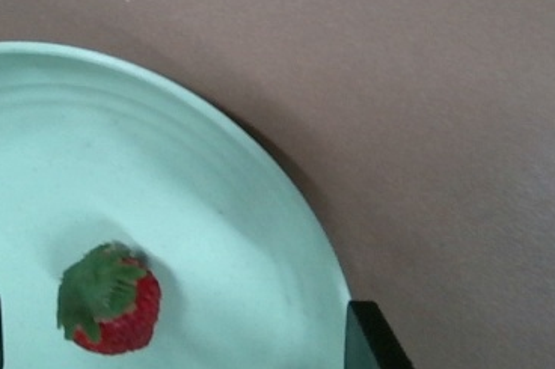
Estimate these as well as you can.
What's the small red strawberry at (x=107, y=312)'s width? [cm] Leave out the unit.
3.3
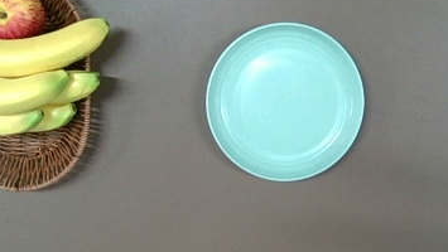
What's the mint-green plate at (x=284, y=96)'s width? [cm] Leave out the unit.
19.9
